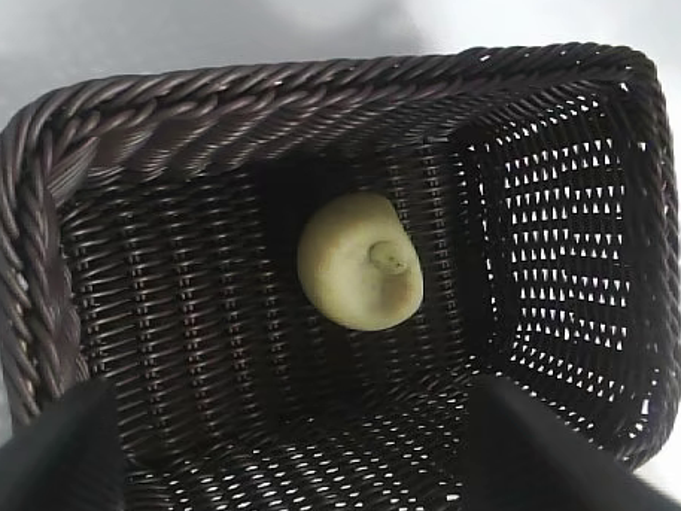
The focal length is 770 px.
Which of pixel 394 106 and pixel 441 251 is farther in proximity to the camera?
pixel 441 251

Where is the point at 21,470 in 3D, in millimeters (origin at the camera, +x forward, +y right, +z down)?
(85, -36, 24)

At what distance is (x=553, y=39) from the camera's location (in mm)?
445

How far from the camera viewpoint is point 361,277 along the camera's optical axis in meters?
0.338

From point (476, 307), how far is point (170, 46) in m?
0.205

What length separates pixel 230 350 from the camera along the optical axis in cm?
33.9

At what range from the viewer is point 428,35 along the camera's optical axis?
398 mm

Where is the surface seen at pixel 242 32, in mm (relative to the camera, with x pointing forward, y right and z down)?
(342, -44, -100)

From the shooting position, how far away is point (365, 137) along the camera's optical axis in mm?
348

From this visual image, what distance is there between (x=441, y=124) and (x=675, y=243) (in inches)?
4.53

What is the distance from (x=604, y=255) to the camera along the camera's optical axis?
1.189 ft

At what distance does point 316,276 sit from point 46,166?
0.152 meters

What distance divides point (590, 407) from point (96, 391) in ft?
1.017

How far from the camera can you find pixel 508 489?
4.26 inches

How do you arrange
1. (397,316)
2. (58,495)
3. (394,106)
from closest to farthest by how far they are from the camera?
(58,495)
(394,106)
(397,316)

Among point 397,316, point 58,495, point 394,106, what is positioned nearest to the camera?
point 58,495

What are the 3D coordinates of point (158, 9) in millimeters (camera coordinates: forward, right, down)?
(321, -77, -104)

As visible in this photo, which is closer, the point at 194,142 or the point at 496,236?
the point at 194,142

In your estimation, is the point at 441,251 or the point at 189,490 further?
the point at 441,251

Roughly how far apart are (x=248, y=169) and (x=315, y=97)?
0.328 ft

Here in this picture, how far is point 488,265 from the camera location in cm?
41.5

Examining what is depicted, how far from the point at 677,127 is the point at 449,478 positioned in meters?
0.306

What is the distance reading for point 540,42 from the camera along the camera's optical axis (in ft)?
1.442
